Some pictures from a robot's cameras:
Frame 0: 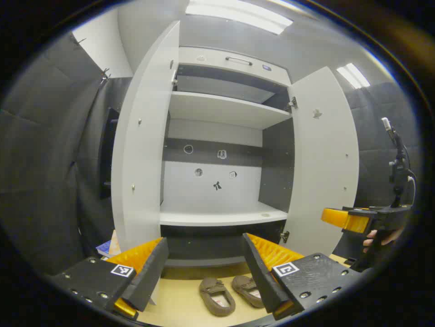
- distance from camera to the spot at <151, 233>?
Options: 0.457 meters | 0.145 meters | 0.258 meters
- 0.258 meters
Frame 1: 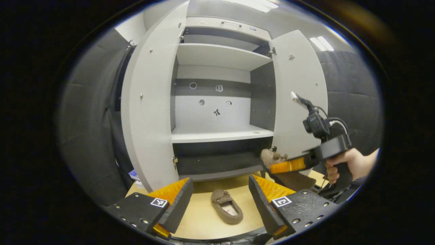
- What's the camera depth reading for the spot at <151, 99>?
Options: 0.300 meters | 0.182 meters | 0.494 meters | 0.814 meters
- 0.182 meters
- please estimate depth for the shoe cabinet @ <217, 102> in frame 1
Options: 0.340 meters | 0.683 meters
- 0.683 meters
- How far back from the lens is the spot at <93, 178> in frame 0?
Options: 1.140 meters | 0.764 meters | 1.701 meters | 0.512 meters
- 0.764 meters
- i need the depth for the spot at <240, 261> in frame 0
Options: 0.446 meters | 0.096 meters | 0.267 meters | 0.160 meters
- 0.446 meters
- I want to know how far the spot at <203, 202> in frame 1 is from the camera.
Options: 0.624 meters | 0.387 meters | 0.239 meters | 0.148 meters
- 0.387 meters
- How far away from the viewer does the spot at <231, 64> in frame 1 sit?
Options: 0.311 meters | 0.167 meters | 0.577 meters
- 0.577 meters
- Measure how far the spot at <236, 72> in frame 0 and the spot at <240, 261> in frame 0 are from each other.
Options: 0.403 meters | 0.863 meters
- 0.863 meters
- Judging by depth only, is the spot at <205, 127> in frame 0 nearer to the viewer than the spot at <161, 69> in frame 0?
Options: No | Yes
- No
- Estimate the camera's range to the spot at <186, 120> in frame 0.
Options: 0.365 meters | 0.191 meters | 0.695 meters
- 0.695 meters
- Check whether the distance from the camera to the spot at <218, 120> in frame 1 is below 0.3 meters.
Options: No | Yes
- No
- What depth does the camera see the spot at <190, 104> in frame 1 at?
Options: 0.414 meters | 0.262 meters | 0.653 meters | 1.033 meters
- 0.653 meters
